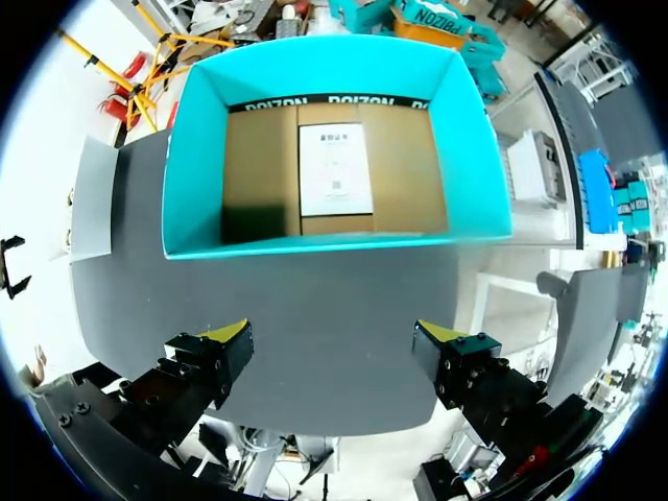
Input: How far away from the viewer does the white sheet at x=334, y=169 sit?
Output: 0.346 metres
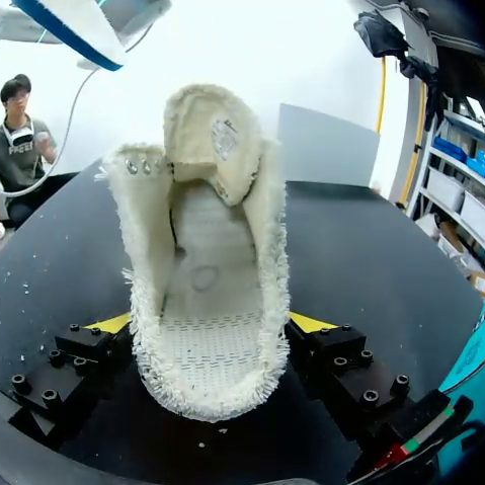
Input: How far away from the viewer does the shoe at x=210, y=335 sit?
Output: 0.109 metres
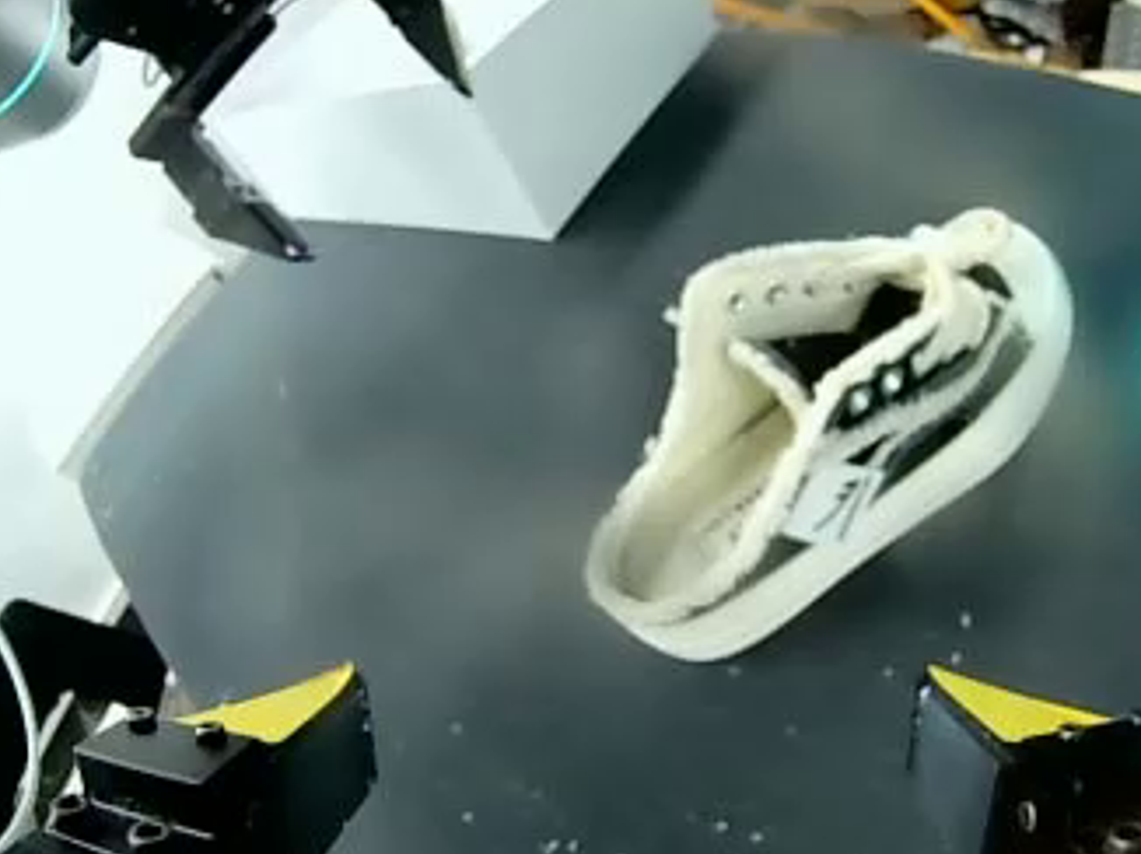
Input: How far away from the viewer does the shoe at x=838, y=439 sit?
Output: 0.256 metres
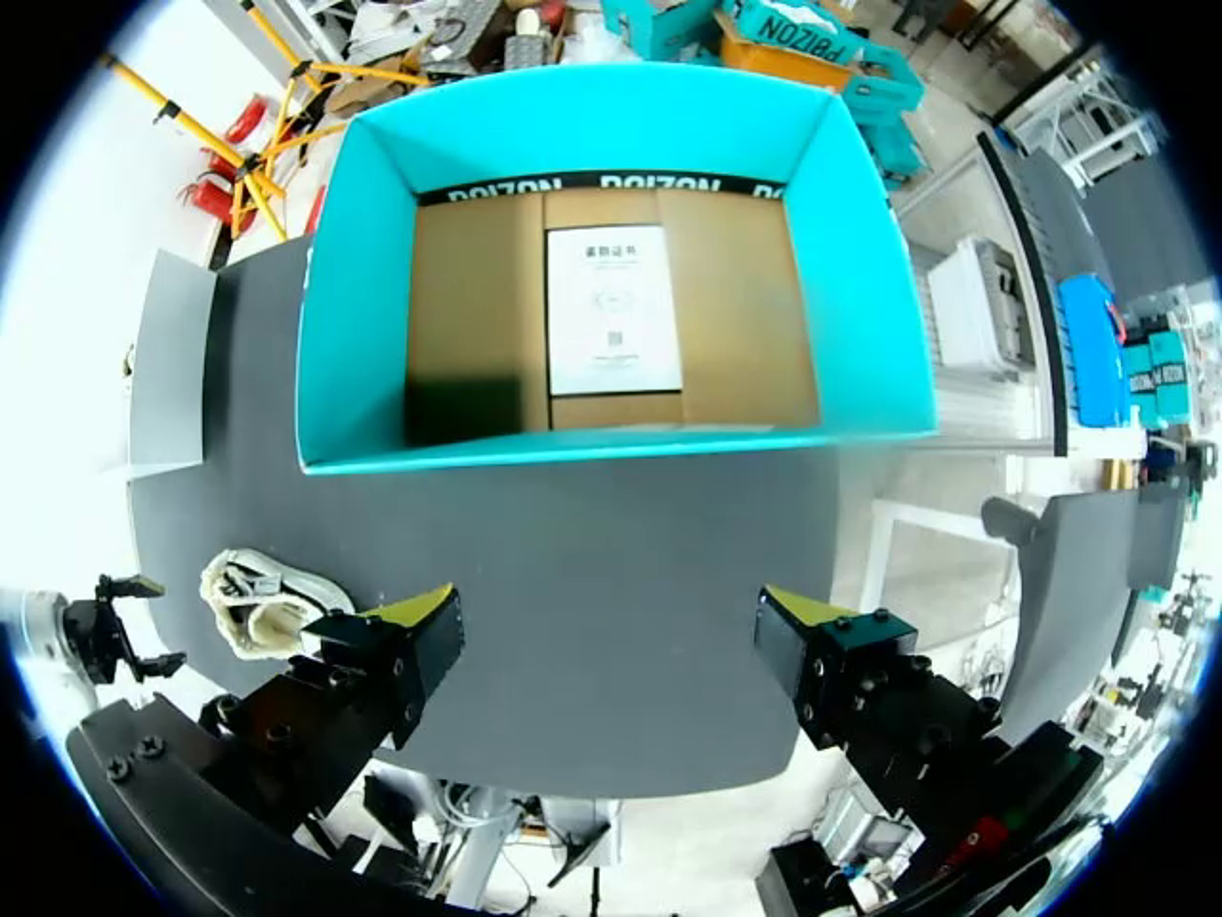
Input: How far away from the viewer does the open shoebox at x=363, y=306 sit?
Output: 0.262 metres
